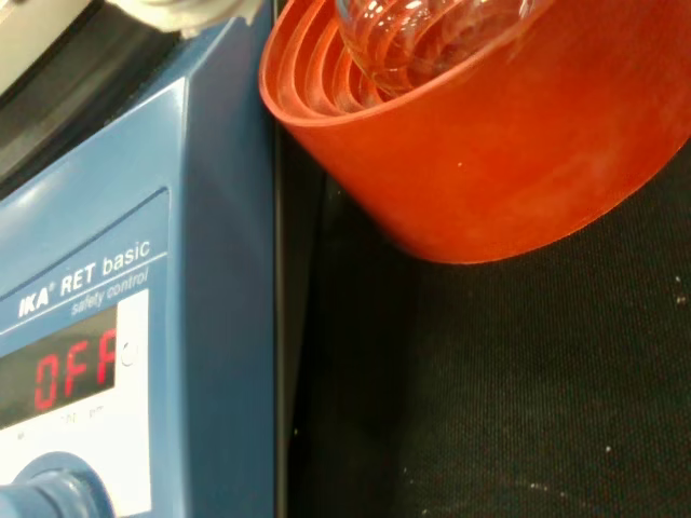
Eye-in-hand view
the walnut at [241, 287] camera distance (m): no walnut in view
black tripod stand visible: no
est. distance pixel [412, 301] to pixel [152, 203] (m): 0.06
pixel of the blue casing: [162, 270]
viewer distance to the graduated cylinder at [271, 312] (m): not in the image
